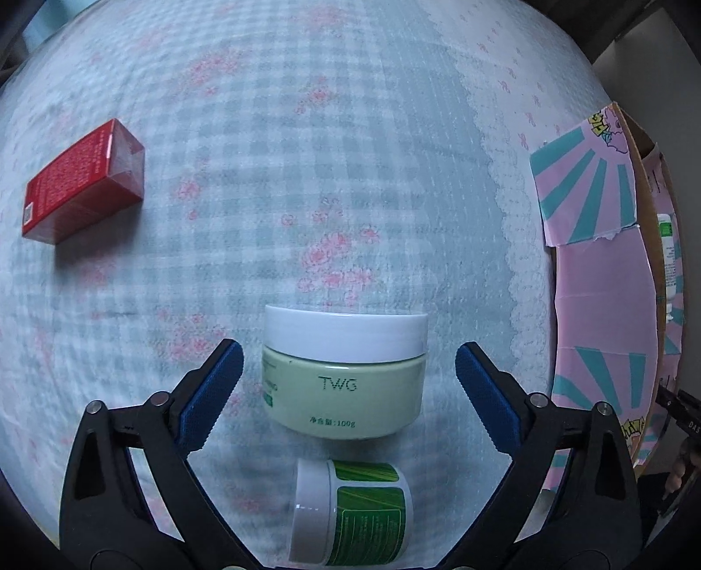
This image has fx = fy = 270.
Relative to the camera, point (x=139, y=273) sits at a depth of thirteen centimetres.
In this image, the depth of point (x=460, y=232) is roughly sixteen centimetres.
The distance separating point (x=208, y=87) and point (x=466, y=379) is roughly twenty-three centimetres.
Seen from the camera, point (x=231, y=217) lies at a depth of fourteen centimetres.
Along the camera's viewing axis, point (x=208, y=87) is fourteen centimetres out.
